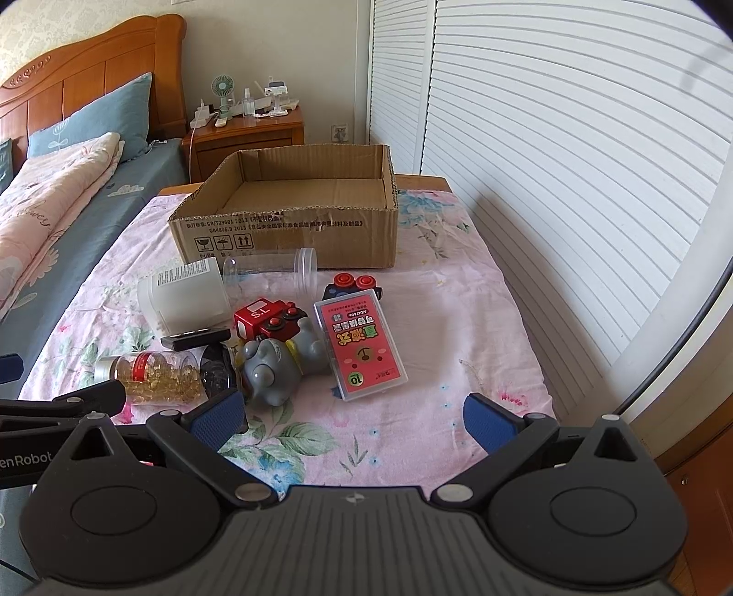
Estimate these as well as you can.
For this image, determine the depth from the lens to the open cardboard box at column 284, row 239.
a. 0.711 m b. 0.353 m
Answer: b.
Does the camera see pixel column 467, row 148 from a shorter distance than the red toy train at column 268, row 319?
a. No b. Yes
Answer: a.
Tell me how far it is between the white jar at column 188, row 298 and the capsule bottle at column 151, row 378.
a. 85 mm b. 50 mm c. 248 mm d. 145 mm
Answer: a.
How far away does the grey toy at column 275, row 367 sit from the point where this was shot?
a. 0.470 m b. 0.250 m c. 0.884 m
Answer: b.
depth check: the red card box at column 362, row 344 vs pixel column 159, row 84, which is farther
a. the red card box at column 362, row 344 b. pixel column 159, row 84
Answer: b.
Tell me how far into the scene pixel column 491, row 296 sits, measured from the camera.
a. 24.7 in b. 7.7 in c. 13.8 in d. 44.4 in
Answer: c.
